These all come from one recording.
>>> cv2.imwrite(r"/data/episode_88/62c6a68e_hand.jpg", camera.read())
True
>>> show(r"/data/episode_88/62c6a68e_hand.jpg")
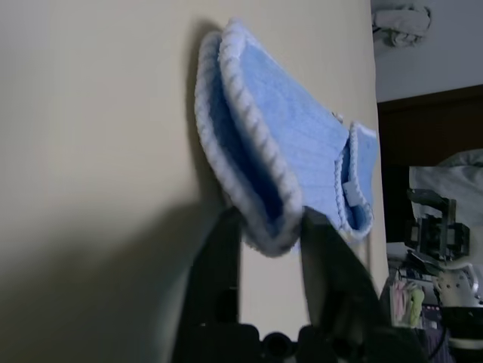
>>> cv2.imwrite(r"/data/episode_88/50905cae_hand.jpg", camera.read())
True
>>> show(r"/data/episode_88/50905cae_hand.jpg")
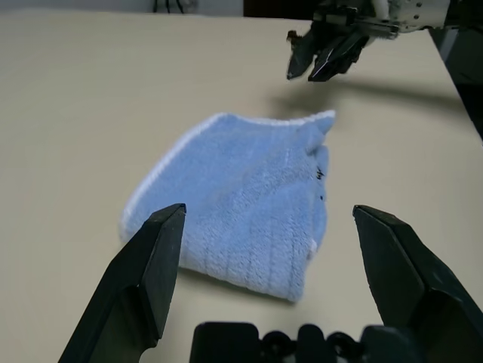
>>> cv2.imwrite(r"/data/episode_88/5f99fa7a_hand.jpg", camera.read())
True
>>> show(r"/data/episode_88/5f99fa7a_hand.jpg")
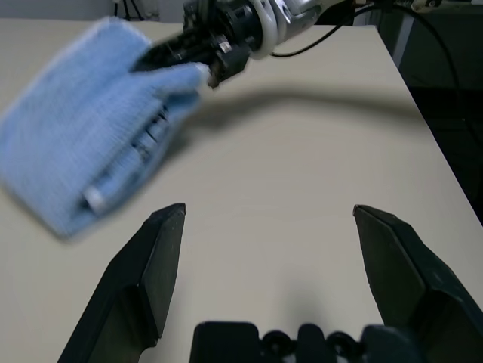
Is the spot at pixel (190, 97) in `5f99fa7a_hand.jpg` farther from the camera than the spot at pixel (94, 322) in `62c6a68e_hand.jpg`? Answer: yes
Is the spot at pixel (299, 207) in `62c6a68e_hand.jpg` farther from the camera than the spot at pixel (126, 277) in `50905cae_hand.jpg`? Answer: yes
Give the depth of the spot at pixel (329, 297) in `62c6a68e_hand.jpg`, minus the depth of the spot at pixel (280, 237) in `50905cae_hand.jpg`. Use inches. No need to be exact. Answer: -4 inches
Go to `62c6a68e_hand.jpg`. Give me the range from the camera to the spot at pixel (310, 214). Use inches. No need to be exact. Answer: 4 inches
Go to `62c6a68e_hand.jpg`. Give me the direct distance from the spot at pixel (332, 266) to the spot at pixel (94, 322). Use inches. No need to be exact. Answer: 3 inches
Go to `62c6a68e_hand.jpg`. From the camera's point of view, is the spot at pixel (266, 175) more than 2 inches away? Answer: yes
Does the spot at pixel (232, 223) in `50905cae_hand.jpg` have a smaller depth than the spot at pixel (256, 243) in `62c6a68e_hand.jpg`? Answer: no
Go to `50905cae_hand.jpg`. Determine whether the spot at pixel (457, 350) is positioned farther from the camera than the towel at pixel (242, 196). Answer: no
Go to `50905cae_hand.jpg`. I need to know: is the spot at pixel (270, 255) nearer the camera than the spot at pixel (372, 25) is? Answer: yes
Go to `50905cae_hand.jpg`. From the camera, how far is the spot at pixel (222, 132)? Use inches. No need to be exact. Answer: 11 inches
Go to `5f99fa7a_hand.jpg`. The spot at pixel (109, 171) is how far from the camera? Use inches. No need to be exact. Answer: 9 inches
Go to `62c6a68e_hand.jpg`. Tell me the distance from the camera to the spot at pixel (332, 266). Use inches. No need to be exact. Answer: 3 inches
